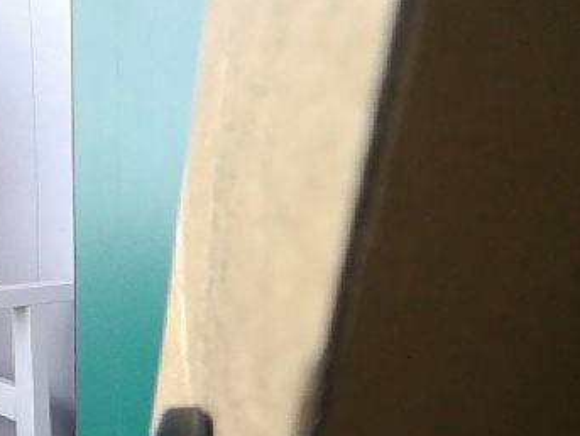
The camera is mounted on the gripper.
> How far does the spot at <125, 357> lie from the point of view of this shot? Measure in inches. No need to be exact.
~17 inches
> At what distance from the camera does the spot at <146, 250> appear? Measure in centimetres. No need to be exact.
~43 centimetres
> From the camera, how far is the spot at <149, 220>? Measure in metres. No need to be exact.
~0.43 metres
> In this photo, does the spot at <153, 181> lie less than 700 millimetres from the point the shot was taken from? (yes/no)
yes
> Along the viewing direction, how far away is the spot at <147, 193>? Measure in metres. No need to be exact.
~0.43 metres
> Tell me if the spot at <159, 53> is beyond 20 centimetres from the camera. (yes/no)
yes
